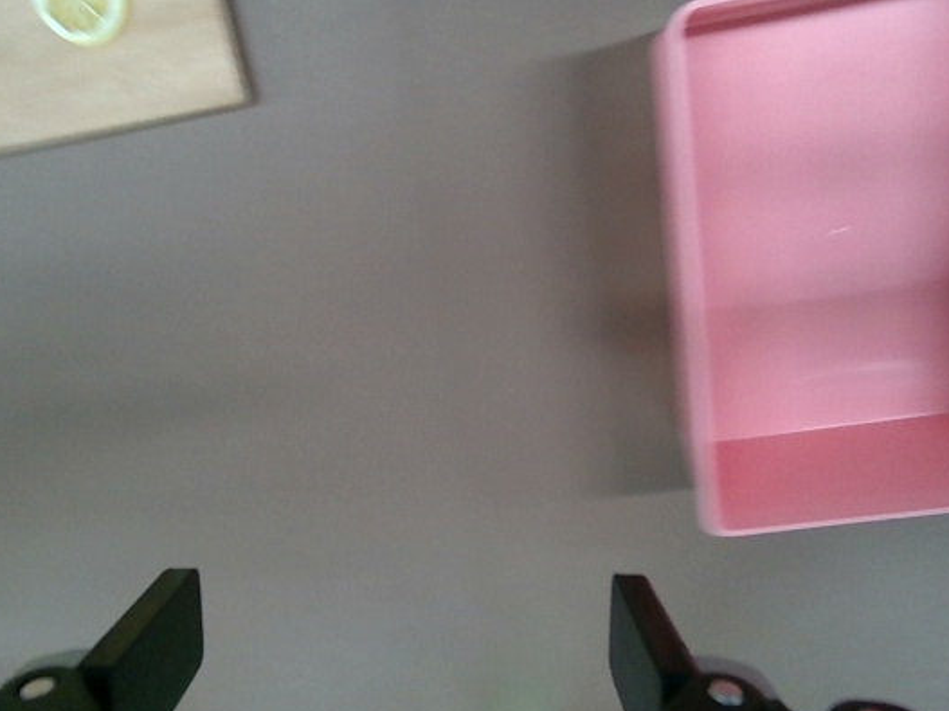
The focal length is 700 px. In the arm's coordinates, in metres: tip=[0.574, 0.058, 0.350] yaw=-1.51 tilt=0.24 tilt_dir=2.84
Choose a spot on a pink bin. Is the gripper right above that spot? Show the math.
Pink bin: at (843, 114)
Going straight down, the gripper lands at: (481, 251)
Error right in the image: about 0.230 m
Error up in the image: about 0.093 m
Image right, in the arm's axes = (cos(yaw), sin(yaw)) = (cos(-1.51), sin(-1.51)) = (0.061, -0.998)
Image up, in the arm's axes = (-sin(yaw), cos(yaw)) = (0.998, 0.061)
Move = error right * image right + error up * image up = 0.230 * (0.061, -0.998) + 0.093 * (0.998, 0.061) = (0.107, -0.224) m
Target = tip + move = (0.574, 0.058) + (0.107, -0.224) = (0.681, -0.166) m
Distance to move = sqrt(0.107^2 + (-0.224)^2) = 0.248 m
Lined up (within 0.02 m)? 0.248 >= 0.02, so no
